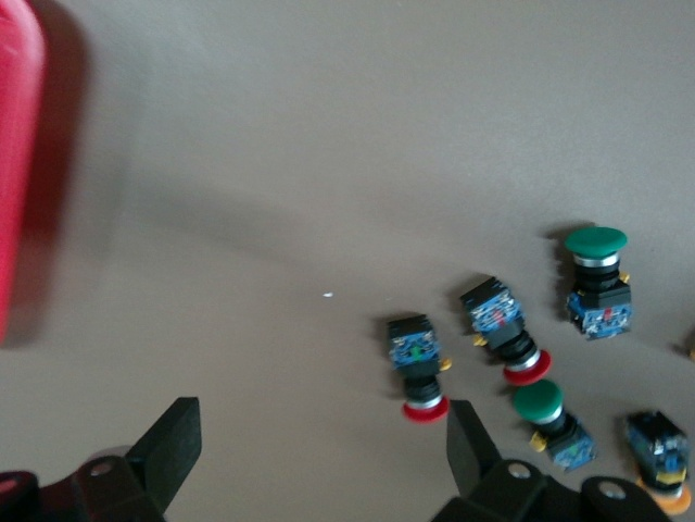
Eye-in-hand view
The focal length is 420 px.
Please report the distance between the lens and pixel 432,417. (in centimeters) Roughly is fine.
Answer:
Somewhere near 33 cm.
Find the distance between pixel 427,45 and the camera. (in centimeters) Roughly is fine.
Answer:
The depth is 27 cm.
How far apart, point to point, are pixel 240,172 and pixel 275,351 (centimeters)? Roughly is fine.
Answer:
14 cm or so.
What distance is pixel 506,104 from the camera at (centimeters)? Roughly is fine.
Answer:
29 cm, roughly.
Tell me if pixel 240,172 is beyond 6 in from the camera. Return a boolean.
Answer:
true
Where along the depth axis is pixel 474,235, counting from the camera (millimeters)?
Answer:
Around 316 mm.
